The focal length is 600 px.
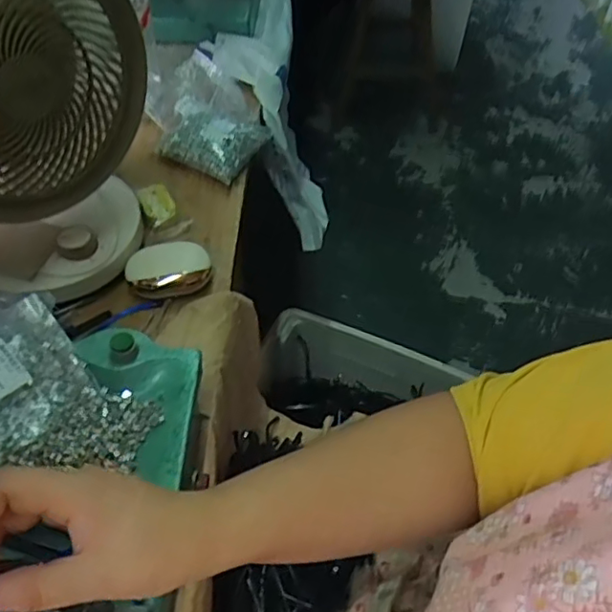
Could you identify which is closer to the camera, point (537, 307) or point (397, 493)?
point (397, 493)

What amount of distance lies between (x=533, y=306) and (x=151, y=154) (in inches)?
47.75

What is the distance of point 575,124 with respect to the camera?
224.7 cm

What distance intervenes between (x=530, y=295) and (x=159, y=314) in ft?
4.398

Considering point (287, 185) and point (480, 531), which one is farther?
point (287, 185)

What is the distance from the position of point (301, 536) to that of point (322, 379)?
944 millimetres

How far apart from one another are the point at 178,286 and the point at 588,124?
2106mm

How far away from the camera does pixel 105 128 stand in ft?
1.803

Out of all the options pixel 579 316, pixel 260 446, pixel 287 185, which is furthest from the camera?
pixel 579 316

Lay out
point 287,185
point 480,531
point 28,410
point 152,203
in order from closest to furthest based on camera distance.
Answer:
point 480,531, point 28,410, point 152,203, point 287,185

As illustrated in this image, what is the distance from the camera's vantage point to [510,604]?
0.886 feet

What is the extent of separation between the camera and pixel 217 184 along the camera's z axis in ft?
2.468

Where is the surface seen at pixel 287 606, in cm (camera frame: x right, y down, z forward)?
(-1.7, 27.0, 54.1)

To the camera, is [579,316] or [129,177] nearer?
[129,177]

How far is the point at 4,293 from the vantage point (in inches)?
22.71

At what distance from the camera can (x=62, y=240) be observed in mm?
606

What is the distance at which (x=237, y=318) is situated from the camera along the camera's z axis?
635 millimetres

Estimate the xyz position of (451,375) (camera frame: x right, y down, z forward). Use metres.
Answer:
(0.274, 0.130, 1.137)

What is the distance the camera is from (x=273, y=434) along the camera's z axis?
853 millimetres

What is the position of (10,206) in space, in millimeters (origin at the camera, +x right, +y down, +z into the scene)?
(-242, -82, 496)

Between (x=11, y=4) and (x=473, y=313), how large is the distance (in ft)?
4.646

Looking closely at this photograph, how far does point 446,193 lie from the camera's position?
2.007m

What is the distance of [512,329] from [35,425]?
137.7 cm
